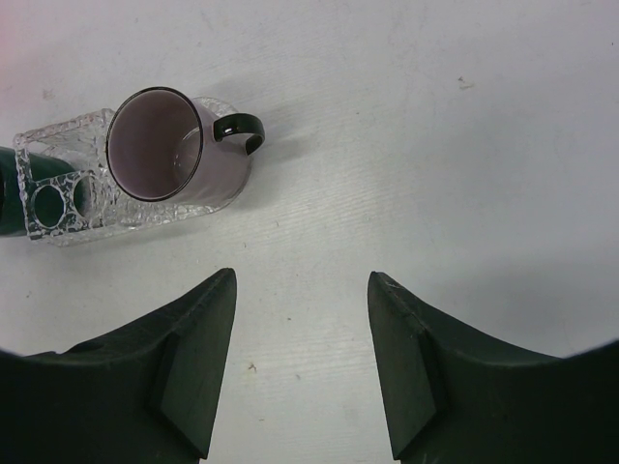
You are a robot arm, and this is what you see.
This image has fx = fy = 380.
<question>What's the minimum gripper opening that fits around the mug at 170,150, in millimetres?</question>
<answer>79 millimetres or so.</answer>
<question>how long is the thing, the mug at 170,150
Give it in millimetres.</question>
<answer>119 millimetres or so.</answer>
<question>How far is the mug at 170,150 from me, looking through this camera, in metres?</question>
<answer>Approximately 0.361 metres.</answer>
